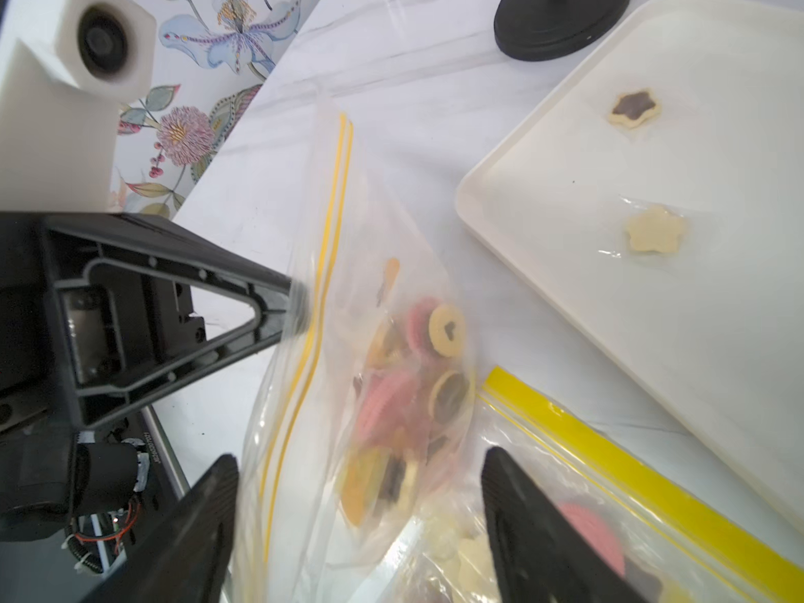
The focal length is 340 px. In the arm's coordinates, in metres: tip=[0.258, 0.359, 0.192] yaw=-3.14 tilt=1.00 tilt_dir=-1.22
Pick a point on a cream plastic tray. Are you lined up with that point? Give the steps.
Cream plastic tray: at (727, 333)
Going straight down, the gripper lands at: (477, 470)
Gap right in the picture: about 0.147 m
Gap up in the picture: about 0.067 m
Picture right, in the arm's axes = (cos(yaw), sin(yaw)) = (cos(-3.14), sin(-3.14)) = (-1.000, -0.002)
Picture up, in the arm's axes = (-sin(yaw), cos(yaw)) = (0.002, -1.000)
Move = gap right * picture right + gap up * picture up = 0.147 * (-1.000, -0.002) + 0.067 * (0.002, -1.000) = (-0.147, -0.067) m
Goal = tip + move = (0.258, 0.359) + (-0.147, -0.067) = (0.111, 0.292) m
Distance to move = sqrt((-0.147)^2 + (-0.067)^2) = 0.162 m
Lined up (within 0.02 m)? 0.162 >= 0.02, so no
